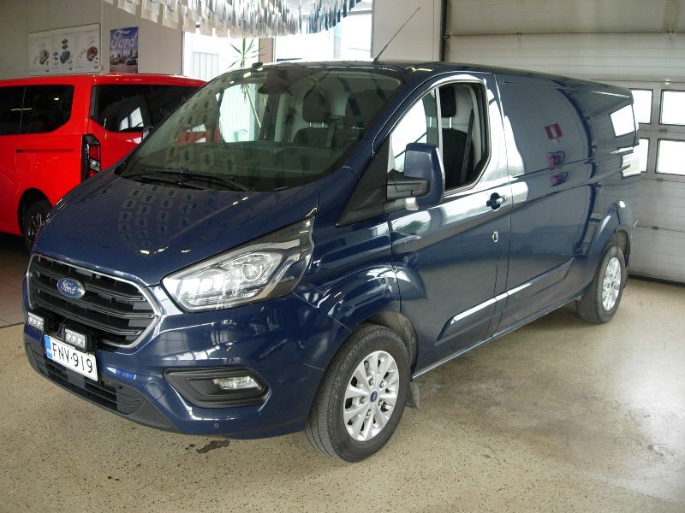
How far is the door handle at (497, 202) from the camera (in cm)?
441.1
